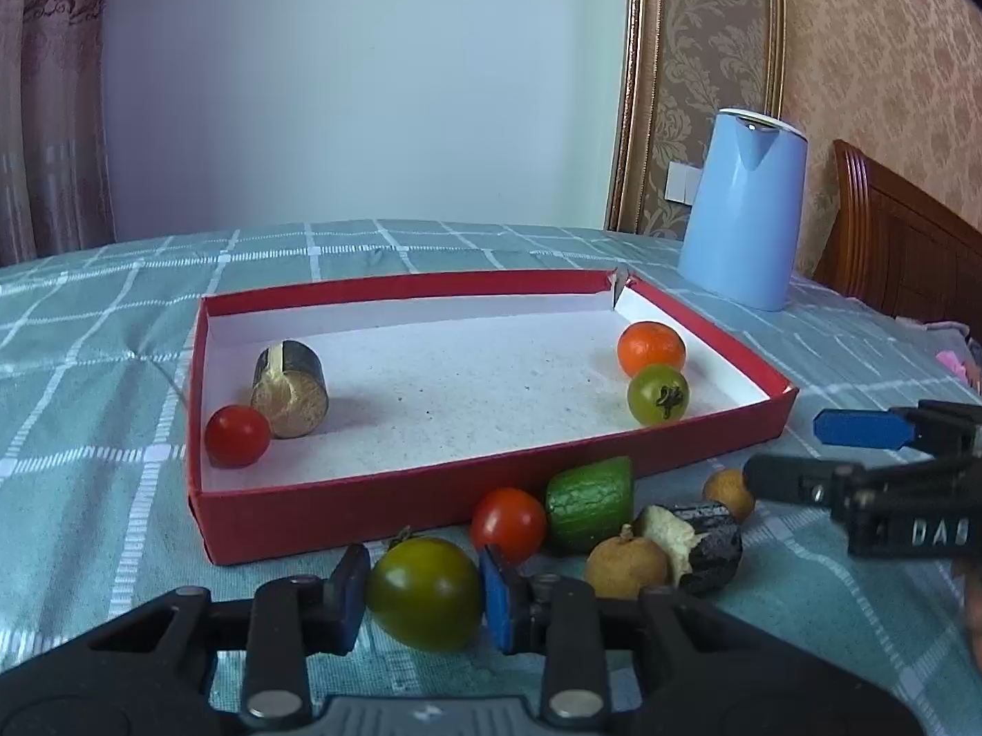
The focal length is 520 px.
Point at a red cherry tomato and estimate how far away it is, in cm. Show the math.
Pixel: (238, 437)
Edge pixels: (231, 405), (242, 467)
Apparent span = √((242 − 231)² + (467 − 405)²) = 63 px
Physical span ≈ 2.6 cm
Distance from the camera = focal length × physical span ÷ apparent span = 520 × 2.6 ÷ 63 = 21.5 cm
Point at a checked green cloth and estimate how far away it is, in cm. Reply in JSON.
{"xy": [61, 409], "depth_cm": 23.6}
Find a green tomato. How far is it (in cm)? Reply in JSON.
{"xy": [426, 592], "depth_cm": 12.8}
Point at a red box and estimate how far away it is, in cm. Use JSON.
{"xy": [331, 509], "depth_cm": 16.5}
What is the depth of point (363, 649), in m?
0.145
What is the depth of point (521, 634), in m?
0.098
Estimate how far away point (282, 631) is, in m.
0.080
